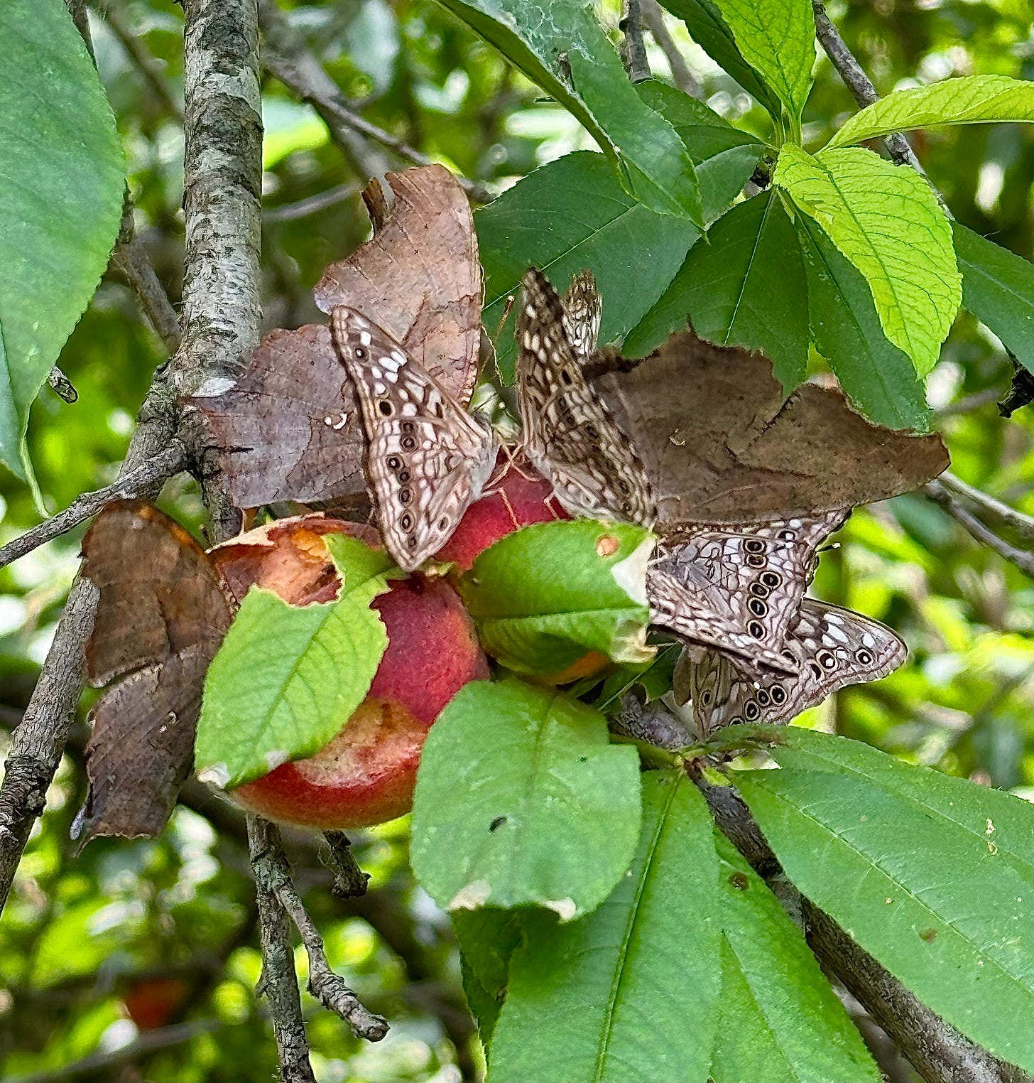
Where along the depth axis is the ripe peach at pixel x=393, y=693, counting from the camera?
That's 0.280m.

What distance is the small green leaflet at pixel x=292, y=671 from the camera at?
It's about 0.261m away.

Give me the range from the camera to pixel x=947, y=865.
It's about 0.277m away.

